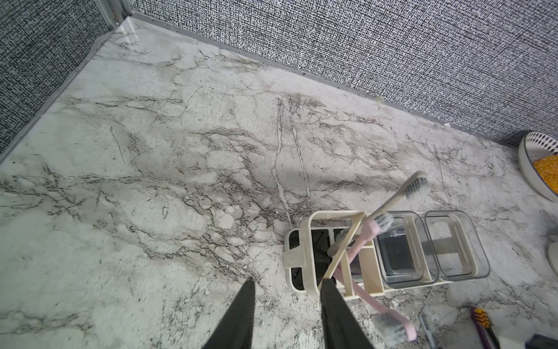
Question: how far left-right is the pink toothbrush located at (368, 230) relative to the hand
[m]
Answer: right 0.055 meters

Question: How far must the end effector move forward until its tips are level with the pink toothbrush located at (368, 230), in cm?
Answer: 3.9 centimeters

